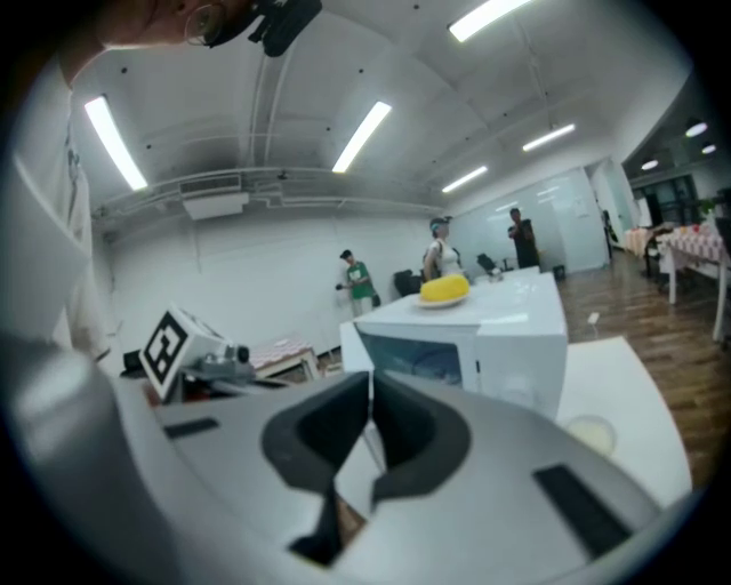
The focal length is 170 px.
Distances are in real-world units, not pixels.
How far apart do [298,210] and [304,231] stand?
467 millimetres

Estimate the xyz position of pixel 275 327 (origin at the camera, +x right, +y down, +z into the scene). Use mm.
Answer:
(-1596, 673, 2669)

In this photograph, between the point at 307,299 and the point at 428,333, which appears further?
the point at 307,299

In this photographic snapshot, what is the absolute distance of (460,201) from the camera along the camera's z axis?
4684 millimetres

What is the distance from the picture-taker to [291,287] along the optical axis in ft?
9.521

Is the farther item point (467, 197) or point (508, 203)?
point (467, 197)

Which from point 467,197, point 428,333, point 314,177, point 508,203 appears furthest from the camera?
point 467,197

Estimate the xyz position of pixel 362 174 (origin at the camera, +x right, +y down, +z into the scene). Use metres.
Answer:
(-0.133, -1.986, 2.705)

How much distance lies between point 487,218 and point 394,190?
2748 millimetres

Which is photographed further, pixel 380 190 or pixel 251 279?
pixel 380 190

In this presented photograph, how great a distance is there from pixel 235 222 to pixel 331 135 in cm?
224.8

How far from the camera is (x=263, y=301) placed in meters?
2.623

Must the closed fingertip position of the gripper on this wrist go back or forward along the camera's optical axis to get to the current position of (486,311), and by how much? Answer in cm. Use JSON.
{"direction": "forward", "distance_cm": 12.5}

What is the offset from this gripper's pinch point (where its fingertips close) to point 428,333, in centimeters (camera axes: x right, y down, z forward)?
(10.4, 2.2, 16.5)

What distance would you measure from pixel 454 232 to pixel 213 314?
6358 mm

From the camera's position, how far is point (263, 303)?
2619 millimetres

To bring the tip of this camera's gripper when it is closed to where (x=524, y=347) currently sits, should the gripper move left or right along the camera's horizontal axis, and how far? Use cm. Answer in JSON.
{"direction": "right", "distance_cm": 16.3}

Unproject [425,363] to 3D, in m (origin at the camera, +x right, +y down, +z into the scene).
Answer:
(0.174, 0.241, 0.505)

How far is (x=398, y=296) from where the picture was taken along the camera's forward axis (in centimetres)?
408.5

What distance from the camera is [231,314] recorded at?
232.0 cm

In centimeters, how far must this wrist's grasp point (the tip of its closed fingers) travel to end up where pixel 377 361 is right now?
41.6

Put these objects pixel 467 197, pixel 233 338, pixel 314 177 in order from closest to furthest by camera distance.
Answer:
pixel 233 338 < pixel 314 177 < pixel 467 197

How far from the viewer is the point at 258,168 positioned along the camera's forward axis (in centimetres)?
177.9

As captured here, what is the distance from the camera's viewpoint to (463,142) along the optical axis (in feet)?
10.255

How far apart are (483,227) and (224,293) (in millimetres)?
6237

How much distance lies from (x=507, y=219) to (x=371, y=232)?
12.023 feet

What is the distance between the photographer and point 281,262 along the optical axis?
286.5 centimetres
